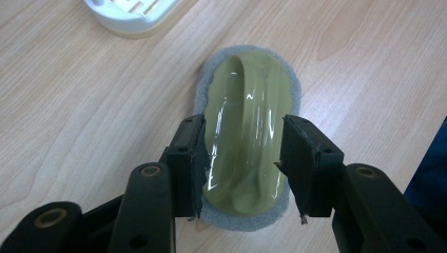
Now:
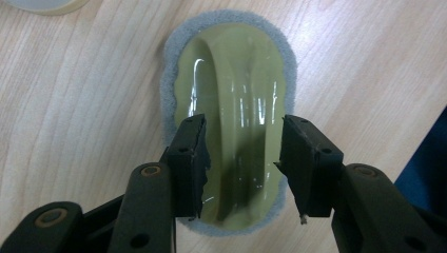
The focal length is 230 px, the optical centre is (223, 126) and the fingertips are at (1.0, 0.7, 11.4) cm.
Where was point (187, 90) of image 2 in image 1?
[218, 92]
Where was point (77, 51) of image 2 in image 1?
[139, 62]
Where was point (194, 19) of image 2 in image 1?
[229, 48]
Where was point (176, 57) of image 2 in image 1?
[212, 70]
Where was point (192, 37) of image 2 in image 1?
[226, 57]
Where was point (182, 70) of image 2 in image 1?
[216, 77]
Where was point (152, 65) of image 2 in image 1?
[191, 80]
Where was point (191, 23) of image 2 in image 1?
[226, 50]
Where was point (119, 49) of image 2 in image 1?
[169, 65]
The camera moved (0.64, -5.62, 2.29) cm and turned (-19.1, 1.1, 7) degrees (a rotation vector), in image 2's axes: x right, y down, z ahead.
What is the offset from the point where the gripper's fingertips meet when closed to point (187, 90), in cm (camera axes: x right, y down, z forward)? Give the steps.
Same point in image 1: (218, 92)
Lens distortion: small
Corrected for the turn = (218, 92) rotated by (19.1, -1.1, -7) degrees = (203, 8)
Shift in y = 8 - 90 = -82 px
Pixels from centre = 8 - 126 = -118 px
Depth = (focal length * move down - pixels from centre * move ahead) / shift = (230 * (-5.62) - (-118) * 2.29) / (-82) = (-1292.6 - (-270.22)) / (-82) = -1022.38 / (-82) = 12.5 cm
Right of the camera = (x - centre x) * depth / focal length = (187 - 223) * 12.5 / 230 = -2.0 cm
Down from the camera = (y - centre y) * depth / focal length = (90 - 126) * 12.5 / 230 = -2.0 cm
From the fingertips = (right, down, depth) - fingertips = (-2.0, -2.0, 12.5) - (1.0, 0.7, 11.4) = (-3.0, -2.7, 1.1) cm
Would closing now pinch that exact spot? no
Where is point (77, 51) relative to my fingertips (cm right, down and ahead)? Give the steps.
Same point in image 1: (139, 62)
Lens distortion: small
Corrected for the turn = (139, 62) rotated by (19.1, -1.1, -7) degrees = (106, -20)
Shift in y = -20 - 51 = -71 px
Pixels from centre = -20 - 126 = -146 px
Depth = (focal length * move down - pixels from centre * move ahead) / shift = (230 * (-5.62) - (-146) * 2.29) / (-71) = (-1292.6 - (-334.34)) / (-71) = -958.26 / (-71) = 13.5 cm
Right of the camera ≈ -8.7 cm
Down from the camera ≈ -4.5 cm
From the fingertips = (right, down, depth) - fingertips = (-8.7, -4.5, 13.5) - (1.0, 0.7, 11.4) = (-9.7, -5.2, 2.1) cm
Would closing now pinch that exact spot? no
